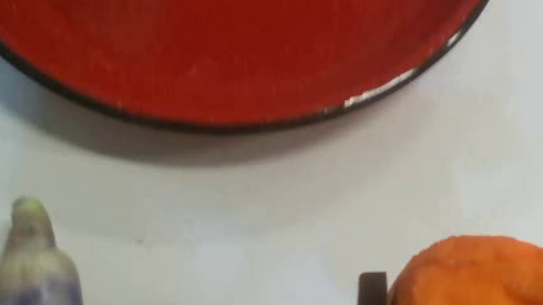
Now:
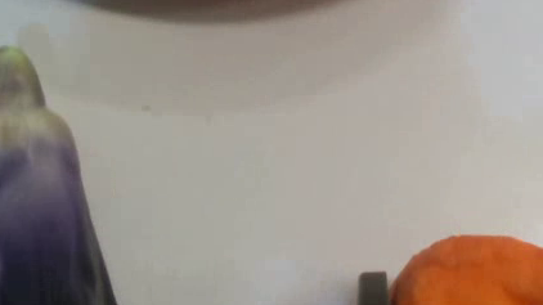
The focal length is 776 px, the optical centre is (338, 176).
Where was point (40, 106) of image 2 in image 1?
[52, 247]
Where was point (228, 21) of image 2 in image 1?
[210, 165]
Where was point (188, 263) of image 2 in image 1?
out of view
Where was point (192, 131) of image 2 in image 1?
[178, 262]
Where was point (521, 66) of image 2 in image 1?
[456, 205]
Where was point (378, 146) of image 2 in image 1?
[337, 274]
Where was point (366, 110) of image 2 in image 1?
[326, 242]
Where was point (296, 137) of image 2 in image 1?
[267, 266]
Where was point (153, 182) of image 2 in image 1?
out of view
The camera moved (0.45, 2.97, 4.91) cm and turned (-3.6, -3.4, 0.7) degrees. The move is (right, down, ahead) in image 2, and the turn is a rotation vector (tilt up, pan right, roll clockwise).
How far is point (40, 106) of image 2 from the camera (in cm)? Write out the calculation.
In image 1: (52, 247)
Lens distortion: small
Corrected for the turn = (52, 247) rotated by (3.6, 3.4, -0.7) degrees = (105, 200)
Parallax in y = 200 - 106 = 94 px
Pixels from centre = 200 - 176 = 24 px
Depth = (focal length * move down - pixels from centre * move ahead) / parallax = (776 * 2.97 - 24 * 4.91) / 94 = (2304.72 - 117.84) / 94 = 2186.88 / 94 = 23.3 cm
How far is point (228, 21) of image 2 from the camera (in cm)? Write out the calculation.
In image 1: (210, 165)
Lens distortion: small
Corrected for the turn = (210, 165) rotated by (3.6, 3.4, -0.7) degrees = (256, 118)
Parallax in y = 118 - 21 = 97 px
Pixels from centre = 118 - 176 = -58 px
Depth = (focal length * move down - pixels from centre * move ahead) / parallax = (776 * 2.97 - (-58) * 4.91) / 97 = (2304.72 - (-284.78)) / 97 = 2589.5 / 97 = 26.7 cm
